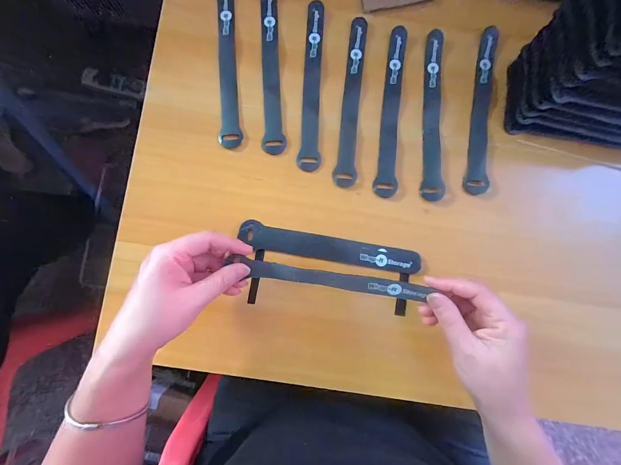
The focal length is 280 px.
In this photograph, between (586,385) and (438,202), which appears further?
(586,385)

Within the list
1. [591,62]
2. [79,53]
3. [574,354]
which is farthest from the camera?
[79,53]

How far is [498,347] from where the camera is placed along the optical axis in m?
0.222

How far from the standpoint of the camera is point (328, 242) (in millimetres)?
310

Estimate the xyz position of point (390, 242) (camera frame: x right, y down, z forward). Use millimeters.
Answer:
(89, 11, 311)

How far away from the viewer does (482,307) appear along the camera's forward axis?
0.231m

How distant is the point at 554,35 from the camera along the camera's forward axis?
0.946 feet

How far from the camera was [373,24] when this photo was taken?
34.6 cm

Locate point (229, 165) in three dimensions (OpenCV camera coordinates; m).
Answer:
(-0.093, -0.076, 0.320)

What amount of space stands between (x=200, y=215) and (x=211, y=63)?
186 mm

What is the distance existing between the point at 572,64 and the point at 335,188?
0.249 meters

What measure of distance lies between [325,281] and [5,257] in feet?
2.567

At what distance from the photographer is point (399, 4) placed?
354mm

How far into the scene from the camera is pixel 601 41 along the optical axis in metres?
0.238

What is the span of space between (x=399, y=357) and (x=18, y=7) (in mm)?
1188

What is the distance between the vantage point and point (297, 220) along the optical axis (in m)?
0.309

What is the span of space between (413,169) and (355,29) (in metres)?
0.190

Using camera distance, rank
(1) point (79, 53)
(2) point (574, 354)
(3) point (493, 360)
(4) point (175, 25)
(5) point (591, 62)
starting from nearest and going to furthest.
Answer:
(3) point (493, 360) < (5) point (591, 62) < (4) point (175, 25) < (2) point (574, 354) < (1) point (79, 53)

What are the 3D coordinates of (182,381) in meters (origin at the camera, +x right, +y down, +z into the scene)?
(-0.310, 0.363, 0.680)

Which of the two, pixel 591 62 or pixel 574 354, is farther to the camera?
pixel 574 354

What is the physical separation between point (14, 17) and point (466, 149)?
1131 mm

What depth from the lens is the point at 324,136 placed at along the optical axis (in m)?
0.324

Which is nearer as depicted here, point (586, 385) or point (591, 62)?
point (591, 62)
